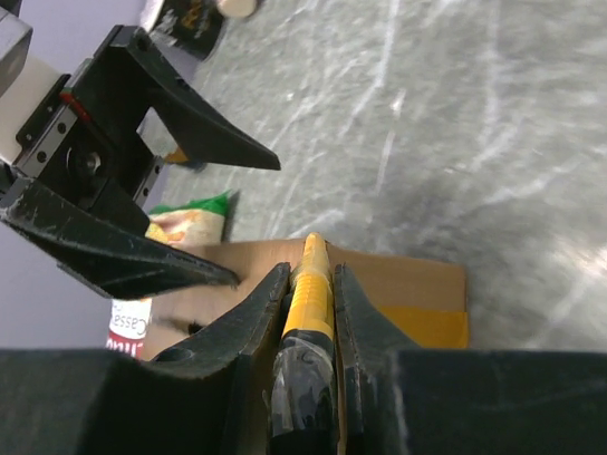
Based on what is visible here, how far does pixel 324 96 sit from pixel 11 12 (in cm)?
31.8

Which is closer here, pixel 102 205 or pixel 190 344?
pixel 190 344

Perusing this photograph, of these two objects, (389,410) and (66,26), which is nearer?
(389,410)

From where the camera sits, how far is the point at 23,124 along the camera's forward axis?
229mm

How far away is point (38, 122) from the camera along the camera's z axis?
0.763 ft

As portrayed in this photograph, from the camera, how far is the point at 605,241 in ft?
0.784

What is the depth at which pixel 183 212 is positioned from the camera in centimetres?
57.0

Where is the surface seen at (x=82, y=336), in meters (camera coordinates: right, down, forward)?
(-0.386, 0.190, 0.784)

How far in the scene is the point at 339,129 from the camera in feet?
1.445

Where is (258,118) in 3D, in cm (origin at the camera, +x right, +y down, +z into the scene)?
(-5.9, -14.2, 57.4)

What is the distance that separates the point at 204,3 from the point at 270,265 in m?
0.603

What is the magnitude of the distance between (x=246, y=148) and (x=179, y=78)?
0.200 feet

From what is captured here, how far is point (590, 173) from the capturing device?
0.824ft

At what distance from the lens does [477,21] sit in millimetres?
335

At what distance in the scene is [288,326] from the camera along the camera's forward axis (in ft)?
0.322

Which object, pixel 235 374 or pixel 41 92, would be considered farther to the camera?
pixel 41 92

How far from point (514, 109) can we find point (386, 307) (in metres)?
0.169
